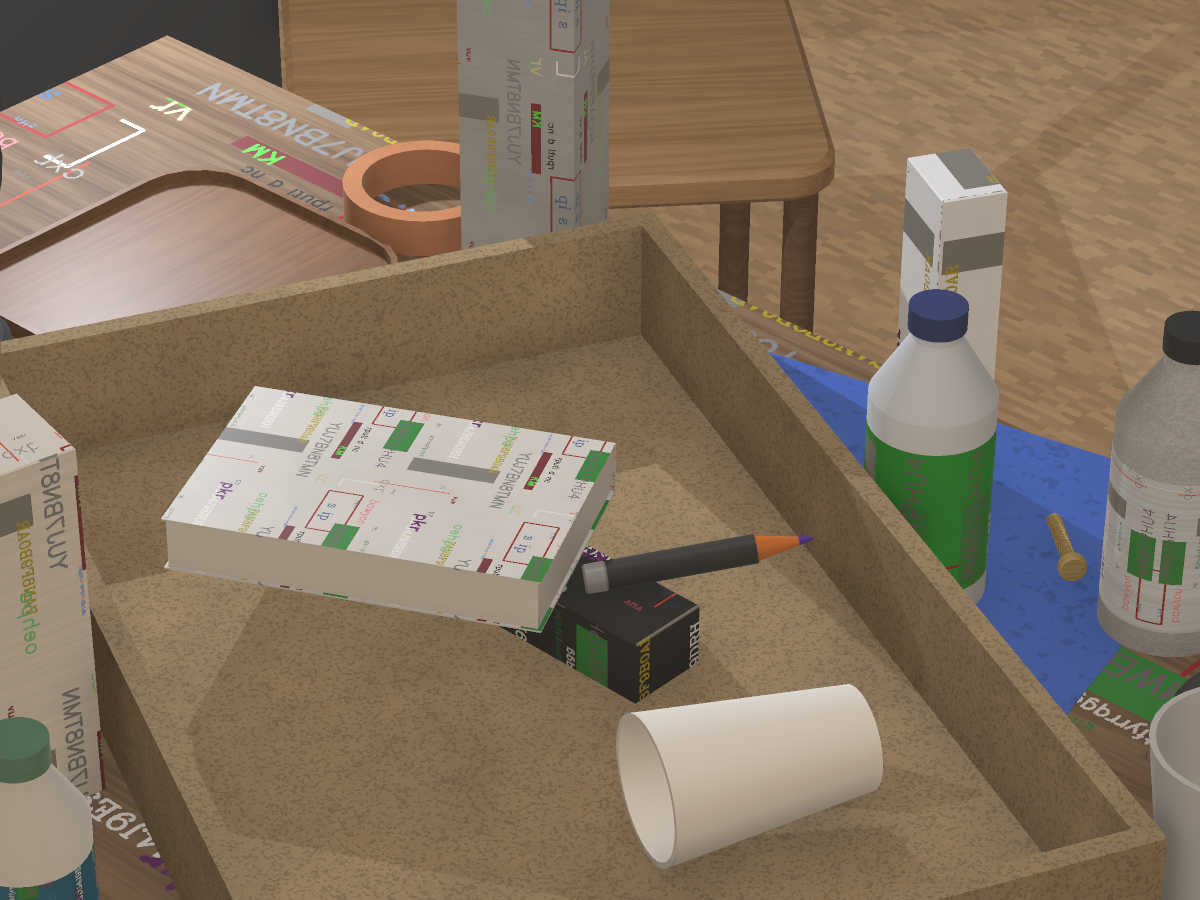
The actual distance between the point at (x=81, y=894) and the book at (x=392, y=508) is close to 0.32 meters.
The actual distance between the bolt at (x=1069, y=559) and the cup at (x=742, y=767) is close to 0.30 meters.
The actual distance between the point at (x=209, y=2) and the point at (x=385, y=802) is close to 1.53 meters.
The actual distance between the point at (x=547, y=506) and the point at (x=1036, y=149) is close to 2.18 meters.
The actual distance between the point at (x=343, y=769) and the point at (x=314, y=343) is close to 0.33 meters.
